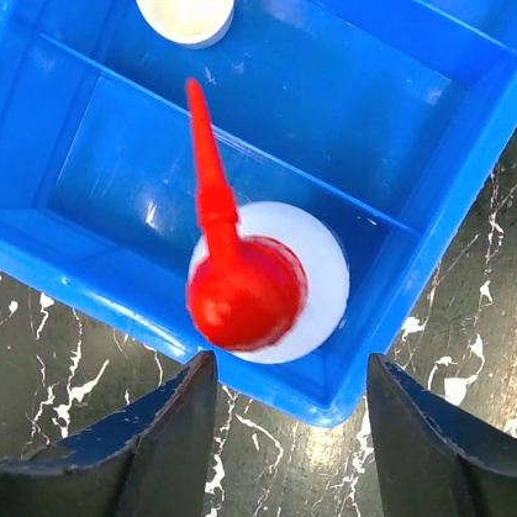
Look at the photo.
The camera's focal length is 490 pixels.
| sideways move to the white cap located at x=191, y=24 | Left by 46 mm. |
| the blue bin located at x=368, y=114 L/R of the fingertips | Right. |
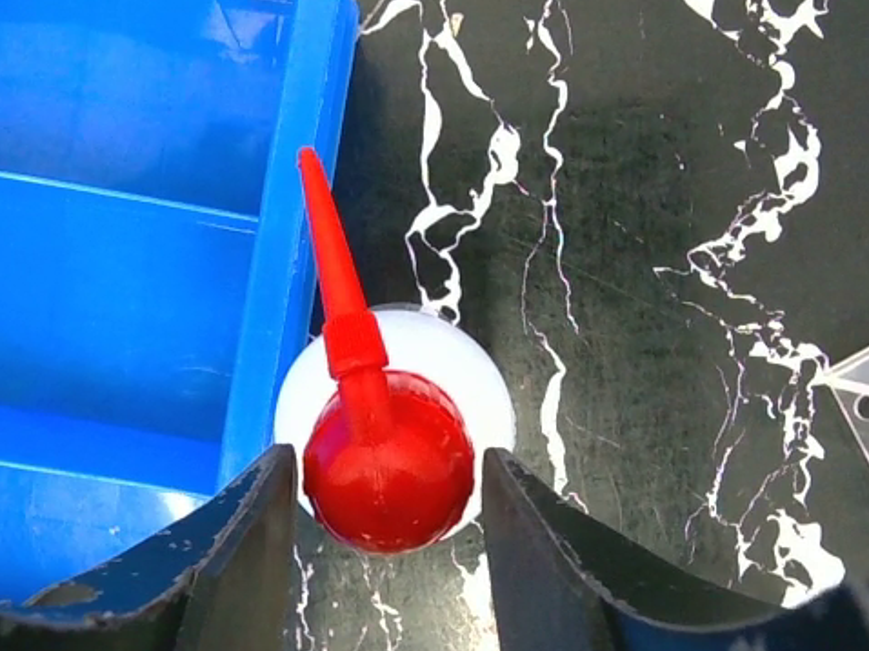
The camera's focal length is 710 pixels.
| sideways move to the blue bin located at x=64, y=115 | Left by 118 mm. |
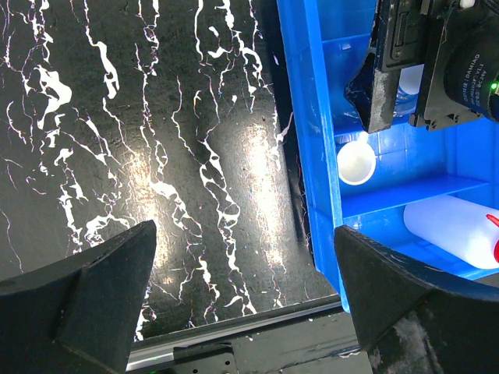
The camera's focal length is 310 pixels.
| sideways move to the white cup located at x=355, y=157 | Right by 108 mm. |
